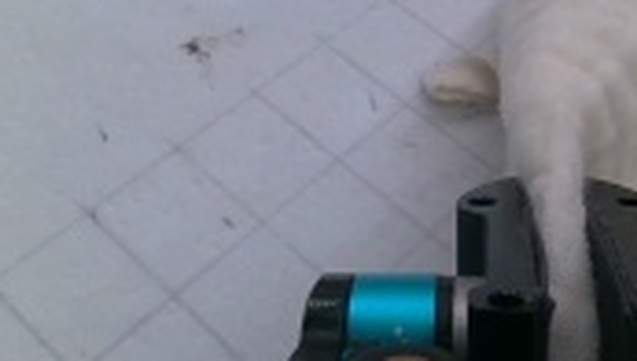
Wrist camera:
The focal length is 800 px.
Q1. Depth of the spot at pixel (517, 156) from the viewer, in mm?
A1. around 102 millimeters

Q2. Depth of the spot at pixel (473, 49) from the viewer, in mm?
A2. around 173 millimeters

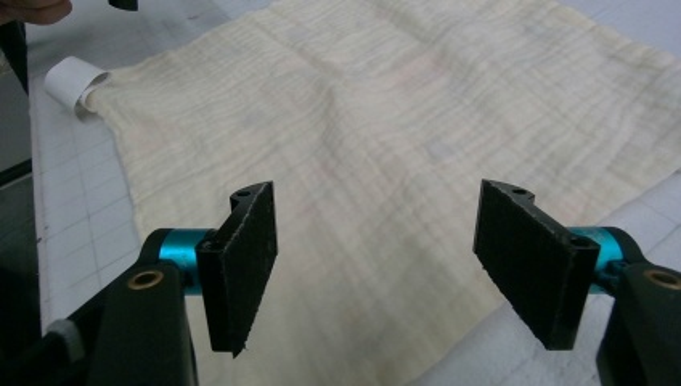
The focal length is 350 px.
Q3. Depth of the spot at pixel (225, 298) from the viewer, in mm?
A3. around 67 millimeters

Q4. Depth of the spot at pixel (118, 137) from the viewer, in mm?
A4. around 226 millimeters

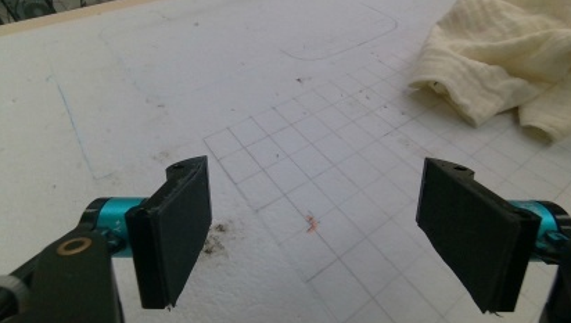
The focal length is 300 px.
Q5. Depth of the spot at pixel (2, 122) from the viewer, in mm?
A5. around 222 millimeters

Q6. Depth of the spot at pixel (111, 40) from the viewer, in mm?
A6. around 304 millimeters

